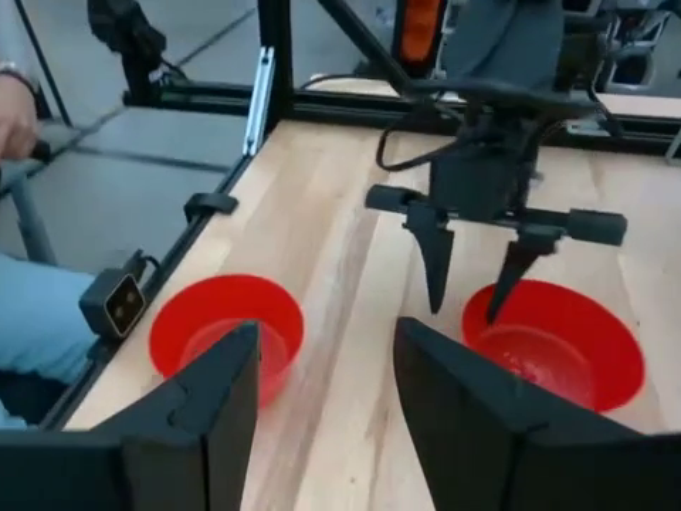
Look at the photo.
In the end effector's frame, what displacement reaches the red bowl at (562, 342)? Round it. 9 in to the right / 5 in down / 9 in forward
